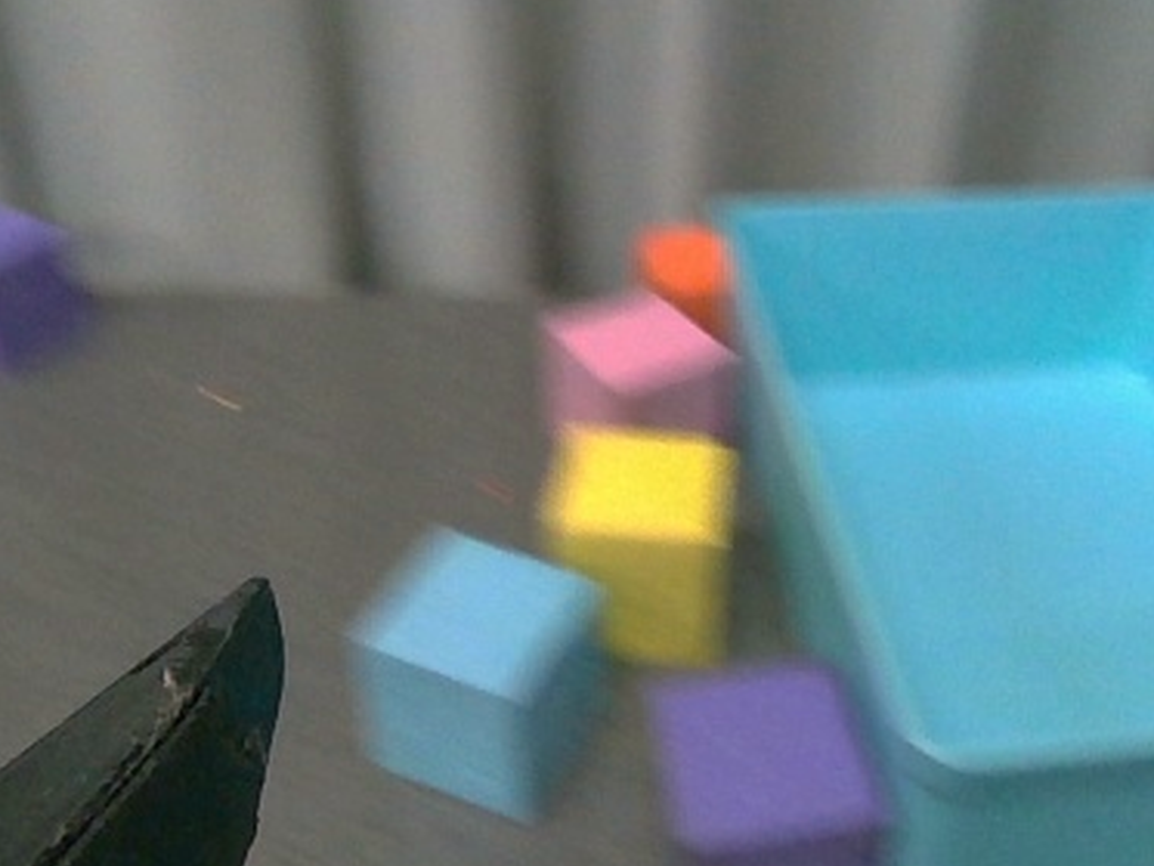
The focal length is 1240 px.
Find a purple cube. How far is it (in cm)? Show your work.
Position in the image: (768, 784)
Edges: (669, 826), (875, 787)
Size in the image = √((875 - 669)² + (826 - 787)²) = 210 px
Actual size ≈ 5.9 cm
Distance = focal length · actual size / size in the image = 1240 · 5.9 / 210 = 34.8 cm
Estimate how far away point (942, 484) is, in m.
0.554
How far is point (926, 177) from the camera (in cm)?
69.5
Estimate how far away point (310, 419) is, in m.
0.594
